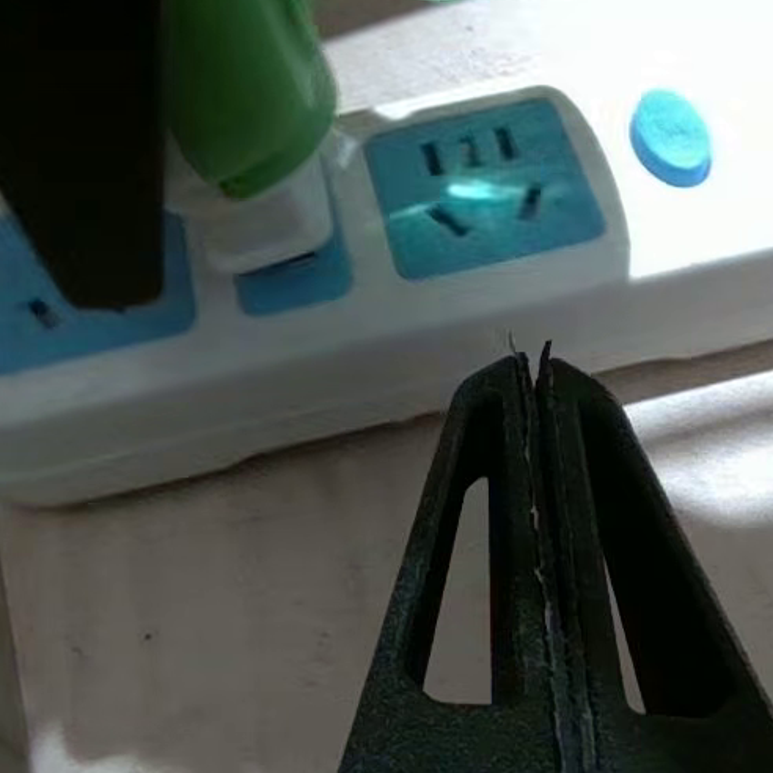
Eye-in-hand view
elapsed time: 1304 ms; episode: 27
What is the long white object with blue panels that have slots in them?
It is a power strip with several outlets.

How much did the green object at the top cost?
The photo can't show its price.

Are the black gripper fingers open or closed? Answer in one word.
Closed

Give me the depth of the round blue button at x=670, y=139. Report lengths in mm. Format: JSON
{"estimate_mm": 195}

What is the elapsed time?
1304 ms

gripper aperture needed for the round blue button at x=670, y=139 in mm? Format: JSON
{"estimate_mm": 15}

